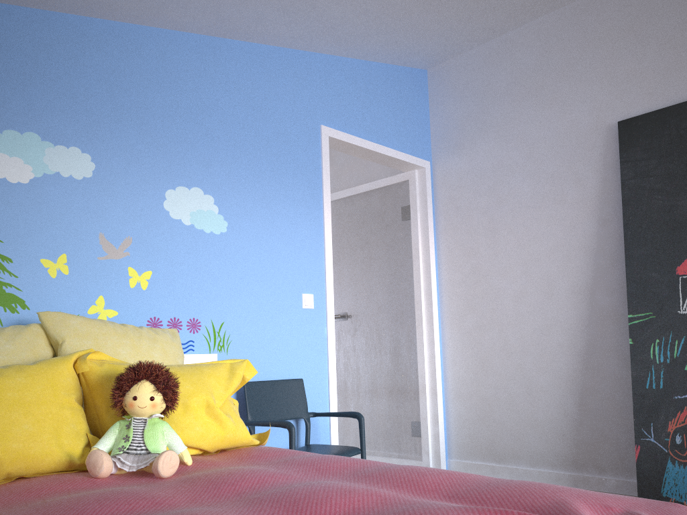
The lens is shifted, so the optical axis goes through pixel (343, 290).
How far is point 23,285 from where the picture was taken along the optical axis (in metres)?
2.26

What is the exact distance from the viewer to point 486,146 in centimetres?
390

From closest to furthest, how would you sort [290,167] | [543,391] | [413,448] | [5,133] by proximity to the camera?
[5,133] < [290,167] < [543,391] < [413,448]

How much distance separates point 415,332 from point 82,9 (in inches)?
106

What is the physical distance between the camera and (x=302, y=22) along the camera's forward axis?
3.05 m

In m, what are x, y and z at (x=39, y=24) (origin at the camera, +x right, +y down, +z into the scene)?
(-1.23, -1.08, 2.41)

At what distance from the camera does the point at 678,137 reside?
9.93ft

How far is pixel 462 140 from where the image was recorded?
13.3 feet

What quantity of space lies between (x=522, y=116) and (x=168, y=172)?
2233 millimetres

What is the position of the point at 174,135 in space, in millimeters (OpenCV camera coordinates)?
(-791, -725, 2787)

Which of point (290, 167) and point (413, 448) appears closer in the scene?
point (290, 167)

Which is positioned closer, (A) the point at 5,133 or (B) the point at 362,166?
(A) the point at 5,133

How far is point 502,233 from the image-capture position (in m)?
3.78

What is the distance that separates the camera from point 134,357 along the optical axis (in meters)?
2.14

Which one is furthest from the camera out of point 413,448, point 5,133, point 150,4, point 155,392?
point 413,448

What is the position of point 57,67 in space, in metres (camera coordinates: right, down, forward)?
(-1.17, -0.91, 2.44)

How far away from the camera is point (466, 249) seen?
397cm

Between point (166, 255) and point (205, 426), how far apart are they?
1048mm

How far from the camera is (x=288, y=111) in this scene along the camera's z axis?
331 cm

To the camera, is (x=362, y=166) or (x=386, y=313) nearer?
(x=386, y=313)

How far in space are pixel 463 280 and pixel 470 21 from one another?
5.22 ft

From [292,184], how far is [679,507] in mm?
2489

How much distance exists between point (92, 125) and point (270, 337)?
4.21 feet
